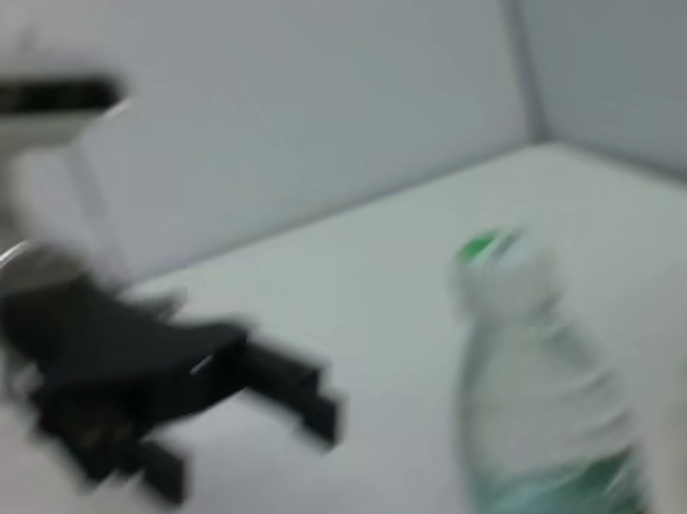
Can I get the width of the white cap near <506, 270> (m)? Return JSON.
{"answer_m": 0.031}
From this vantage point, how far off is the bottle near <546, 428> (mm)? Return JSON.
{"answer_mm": 349}
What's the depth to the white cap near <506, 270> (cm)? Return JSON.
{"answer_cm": 34.2}
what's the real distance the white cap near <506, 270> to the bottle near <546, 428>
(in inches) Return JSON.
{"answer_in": 2.0}
